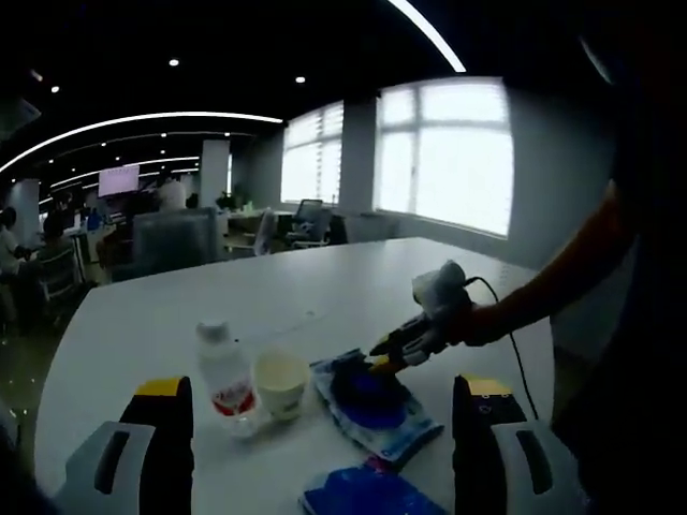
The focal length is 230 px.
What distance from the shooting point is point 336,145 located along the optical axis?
10.171 feet

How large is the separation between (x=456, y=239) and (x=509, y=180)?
2.726 feet

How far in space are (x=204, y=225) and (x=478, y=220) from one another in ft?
7.313

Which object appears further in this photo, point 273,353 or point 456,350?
point 456,350

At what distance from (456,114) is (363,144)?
132.2 cm

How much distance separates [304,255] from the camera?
0.943 metres

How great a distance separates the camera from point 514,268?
938 mm

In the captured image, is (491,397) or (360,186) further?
(360,186)

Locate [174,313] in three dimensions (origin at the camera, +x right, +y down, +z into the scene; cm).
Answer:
(-42.2, 12.1, 48.9)

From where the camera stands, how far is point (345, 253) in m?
0.990

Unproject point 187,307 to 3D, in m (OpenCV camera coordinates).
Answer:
(-0.400, 0.107, 0.525)

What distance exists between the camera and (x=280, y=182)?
4.318 m

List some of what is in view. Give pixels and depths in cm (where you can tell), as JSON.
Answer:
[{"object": "blue-white wipes pack", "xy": [403, 430], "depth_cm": 23.7}, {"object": "water bottle", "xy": [229, 381]}, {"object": "white desk", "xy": [321, 278], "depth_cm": 73.0}, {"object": "paper cup", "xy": [281, 381], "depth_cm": 25.1}]

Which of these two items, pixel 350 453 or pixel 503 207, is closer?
pixel 350 453

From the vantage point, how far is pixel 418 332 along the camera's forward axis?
1.066ft

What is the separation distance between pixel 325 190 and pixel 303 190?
1.923ft

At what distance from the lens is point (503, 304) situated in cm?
25.5

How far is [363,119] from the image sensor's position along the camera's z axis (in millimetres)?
2573
